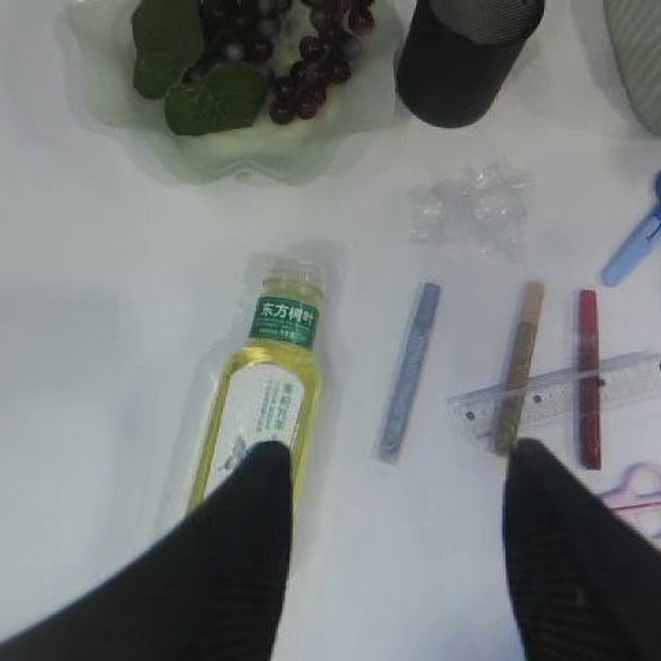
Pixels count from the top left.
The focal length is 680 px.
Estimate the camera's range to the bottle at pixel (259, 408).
Approximately 39 cm.
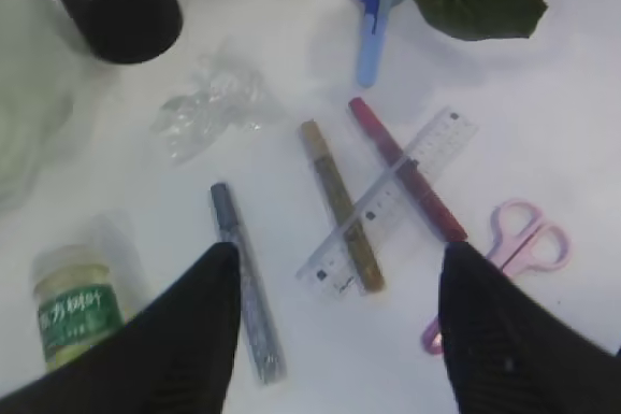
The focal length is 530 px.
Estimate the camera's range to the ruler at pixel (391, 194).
Approximately 37 cm.
